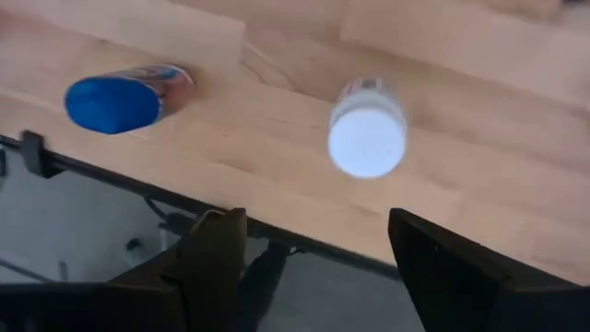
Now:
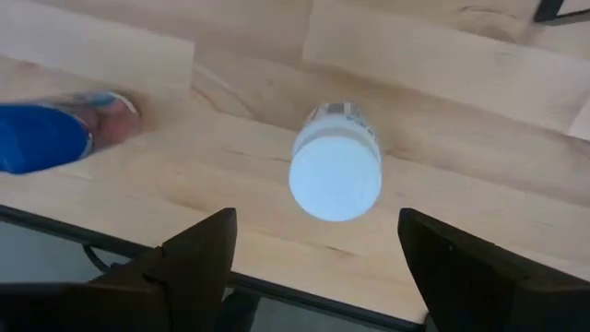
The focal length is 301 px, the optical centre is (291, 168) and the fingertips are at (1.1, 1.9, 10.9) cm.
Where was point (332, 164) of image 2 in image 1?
[365, 131]
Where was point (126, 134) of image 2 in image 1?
[185, 102]
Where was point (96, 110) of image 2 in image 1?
[164, 82]
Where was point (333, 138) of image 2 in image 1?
[365, 111]
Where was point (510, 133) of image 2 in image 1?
[528, 107]
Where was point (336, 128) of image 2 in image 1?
[368, 102]
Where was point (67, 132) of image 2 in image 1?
[146, 101]
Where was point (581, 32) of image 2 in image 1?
out of view
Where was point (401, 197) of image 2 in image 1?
[421, 163]
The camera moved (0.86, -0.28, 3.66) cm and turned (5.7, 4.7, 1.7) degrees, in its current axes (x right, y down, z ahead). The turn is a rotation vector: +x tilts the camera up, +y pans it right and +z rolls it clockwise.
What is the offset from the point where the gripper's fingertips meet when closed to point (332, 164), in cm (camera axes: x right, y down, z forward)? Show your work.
Match in image 1: (365, 131)
Lens distortion: small
Corrected for the turn = (365, 131) rotated by (-5.7, -4.7, -1.7) degrees = (338, 160)
Parallax in x = 338 − 332 = 6 px, too small to triangulate
Depth by eye ≈ 13.8 cm
Right of the camera = (x − centre x) × depth / focal length = (332 − 291) × 13.8 / 301 = 1.9 cm
Down from the camera = (y − centre y) × depth / focal length = (164 − 168) × 13.8 / 301 = -0.2 cm
From the fingertips = (right, down, depth) − fingertips = (1.9, -0.2, 13.8) − (1.1, 1.9, 10.9) = (0.8, -2.1, 2.9) cm
Would the fingertips close on that exact spot? no
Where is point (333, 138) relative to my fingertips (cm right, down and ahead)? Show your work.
Match in image 1: (365, 111)
Lens distortion: small
Corrected for the turn = (365, 111) rotated by (-5.7, -4.7, -1.7) degrees = (337, 140)
Parallax in x = 337 − 333 = 4 px, too small to triangulate
Depth by eye ≈ 13.5 cm
Right of the camera = (x − centre x) × depth / focal length = (333 − 291) × 13.5 / 301 = 1.9 cm
Down from the camera = (y − centre y) × depth / focal length = (138 − 168) × 13.5 / 301 = -1.3 cm
From the fingertips = (right, down, depth) − fingertips = (1.9, -1.3, 13.5) − (1.1, 1.9, 10.9) = (0.8, -3.2, 2.6) cm
Would the fingertips close on that exact spot? no
